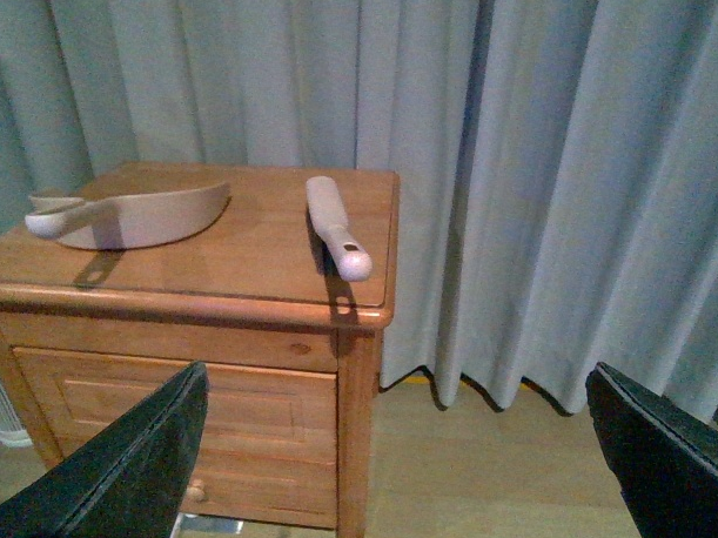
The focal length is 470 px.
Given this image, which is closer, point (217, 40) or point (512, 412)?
point (217, 40)

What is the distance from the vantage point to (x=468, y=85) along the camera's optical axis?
29.55 inches

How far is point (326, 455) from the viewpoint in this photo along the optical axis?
23.27 inches

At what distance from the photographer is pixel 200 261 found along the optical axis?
52.2 centimetres

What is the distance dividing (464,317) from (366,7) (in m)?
0.569

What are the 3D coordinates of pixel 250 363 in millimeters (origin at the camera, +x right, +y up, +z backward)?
(-120, -105, -518)

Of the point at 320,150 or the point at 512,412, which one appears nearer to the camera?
the point at 320,150

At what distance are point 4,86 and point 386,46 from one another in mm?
621

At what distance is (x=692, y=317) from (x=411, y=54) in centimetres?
68.0

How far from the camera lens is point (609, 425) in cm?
9.3

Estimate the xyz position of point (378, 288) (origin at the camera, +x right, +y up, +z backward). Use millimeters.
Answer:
(20, -20, -478)

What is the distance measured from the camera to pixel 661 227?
0.794 meters

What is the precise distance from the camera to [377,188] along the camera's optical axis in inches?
27.68

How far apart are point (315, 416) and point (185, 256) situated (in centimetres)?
24.0

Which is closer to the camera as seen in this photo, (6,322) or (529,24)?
(6,322)

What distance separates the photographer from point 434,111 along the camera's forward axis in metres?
0.760

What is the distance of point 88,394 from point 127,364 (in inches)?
3.30

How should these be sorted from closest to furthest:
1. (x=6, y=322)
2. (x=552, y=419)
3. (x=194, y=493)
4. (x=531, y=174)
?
1. (x=6, y=322)
2. (x=194, y=493)
3. (x=531, y=174)
4. (x=552, y=419)

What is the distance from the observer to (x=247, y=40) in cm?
71.2

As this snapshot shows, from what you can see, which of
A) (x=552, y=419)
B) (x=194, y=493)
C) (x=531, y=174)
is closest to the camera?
(x=194, y=493)

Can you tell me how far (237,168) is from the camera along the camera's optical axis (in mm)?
763

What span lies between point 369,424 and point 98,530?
506 millimetres

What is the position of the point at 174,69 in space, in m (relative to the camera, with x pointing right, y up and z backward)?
(-0.291, 0.314, -0.734)
